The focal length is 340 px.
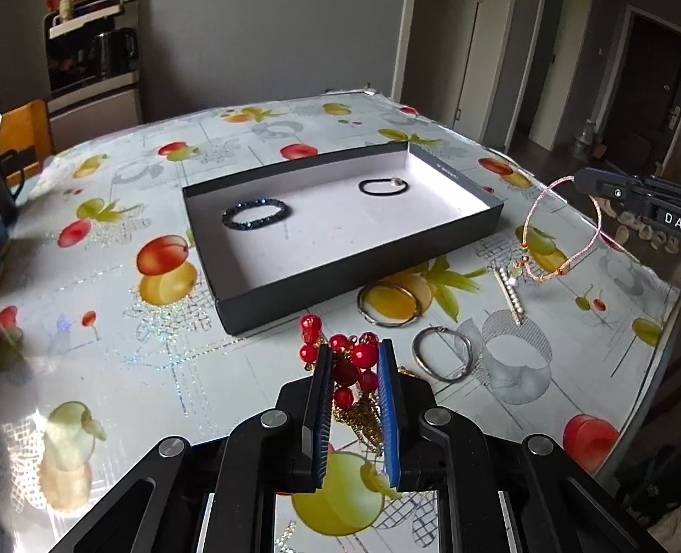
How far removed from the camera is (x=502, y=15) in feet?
5.155

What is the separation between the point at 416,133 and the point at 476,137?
6.888ft

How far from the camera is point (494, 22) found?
1.649 m

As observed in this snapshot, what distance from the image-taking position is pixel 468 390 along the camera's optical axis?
8.59 inches

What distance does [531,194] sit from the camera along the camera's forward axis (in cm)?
43.6

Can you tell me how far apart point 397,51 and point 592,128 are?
2.576 meters

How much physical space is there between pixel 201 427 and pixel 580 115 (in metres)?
4.003

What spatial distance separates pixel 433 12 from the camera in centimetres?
166.5

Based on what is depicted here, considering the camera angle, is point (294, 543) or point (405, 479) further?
point (294, 543)

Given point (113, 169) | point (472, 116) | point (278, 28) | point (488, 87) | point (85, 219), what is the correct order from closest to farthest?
point (85, 219), point (113, 169), point (278, 28), point (488, 87), point (472, 116)

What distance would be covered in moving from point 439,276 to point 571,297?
0.487ft

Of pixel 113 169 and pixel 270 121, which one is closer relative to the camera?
pixel 113 169

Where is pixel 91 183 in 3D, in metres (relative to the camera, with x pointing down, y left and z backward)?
(-0.142, 0.390, -0.404)

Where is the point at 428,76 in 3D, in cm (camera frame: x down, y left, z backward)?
(-140.8, -60.2, -201.3)

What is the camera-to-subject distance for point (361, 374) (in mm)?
119

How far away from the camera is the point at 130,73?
781 mm

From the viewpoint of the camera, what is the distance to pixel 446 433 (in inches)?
2.61
